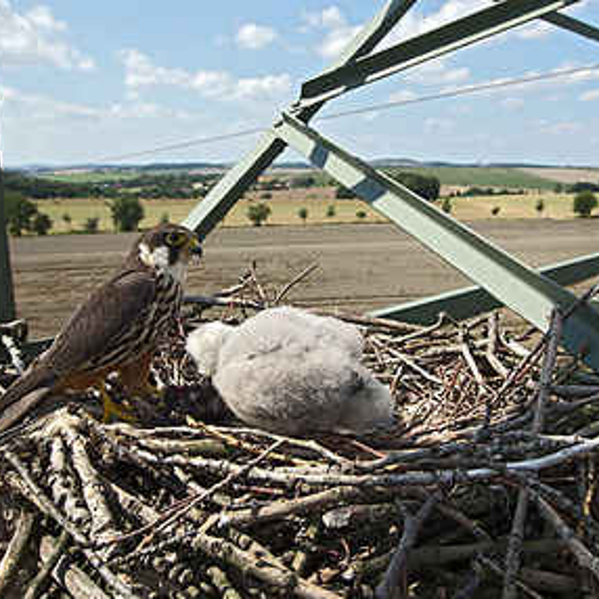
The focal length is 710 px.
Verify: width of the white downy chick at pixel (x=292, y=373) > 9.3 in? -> no
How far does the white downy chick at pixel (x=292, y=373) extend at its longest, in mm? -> Looks like 184 mm.
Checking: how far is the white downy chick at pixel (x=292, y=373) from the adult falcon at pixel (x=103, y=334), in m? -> Best guess: 0.164 m.
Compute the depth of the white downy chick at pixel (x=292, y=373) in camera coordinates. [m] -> The depth is 0.600 m.
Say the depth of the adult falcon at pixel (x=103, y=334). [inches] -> Roughly 23.8 in.
